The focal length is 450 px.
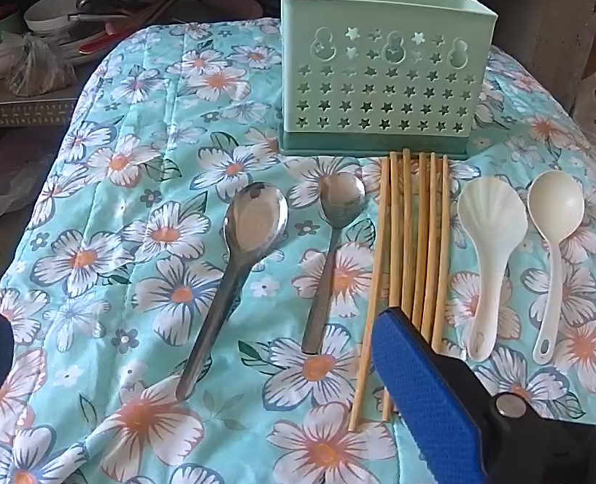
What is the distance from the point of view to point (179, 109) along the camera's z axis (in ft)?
1.385

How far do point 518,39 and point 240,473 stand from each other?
784 millimetres

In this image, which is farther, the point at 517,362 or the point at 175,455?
the point at 517,362

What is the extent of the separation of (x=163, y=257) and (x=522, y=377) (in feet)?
0.877

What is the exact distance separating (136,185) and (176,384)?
0.594ft

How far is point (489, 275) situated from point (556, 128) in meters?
0.258

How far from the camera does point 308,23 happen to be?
32.1 centimetres

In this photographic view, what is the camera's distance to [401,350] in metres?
0.107

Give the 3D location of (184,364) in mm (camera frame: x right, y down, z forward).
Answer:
(-64, 74, 254)

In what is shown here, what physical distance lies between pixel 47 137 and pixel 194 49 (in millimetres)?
749

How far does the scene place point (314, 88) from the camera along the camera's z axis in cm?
36.2

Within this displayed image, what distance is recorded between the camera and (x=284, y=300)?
0.297 meters

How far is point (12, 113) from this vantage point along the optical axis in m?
0.682

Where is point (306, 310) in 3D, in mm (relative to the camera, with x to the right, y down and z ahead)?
(6, 45, 296)

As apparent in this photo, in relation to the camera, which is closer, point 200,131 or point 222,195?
point 222,195

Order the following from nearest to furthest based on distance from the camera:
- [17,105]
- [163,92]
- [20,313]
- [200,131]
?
[20,313] < [200,131] < [163,92] < [17,105]

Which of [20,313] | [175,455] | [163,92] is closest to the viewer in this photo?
[175,455]

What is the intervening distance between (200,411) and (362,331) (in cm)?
11.6

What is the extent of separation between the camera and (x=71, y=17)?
64.2 cm

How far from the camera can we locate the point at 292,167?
376mm

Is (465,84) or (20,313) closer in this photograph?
(20,313)

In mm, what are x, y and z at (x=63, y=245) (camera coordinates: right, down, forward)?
(-178, 5, 309)

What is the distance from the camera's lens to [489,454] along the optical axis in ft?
0.235
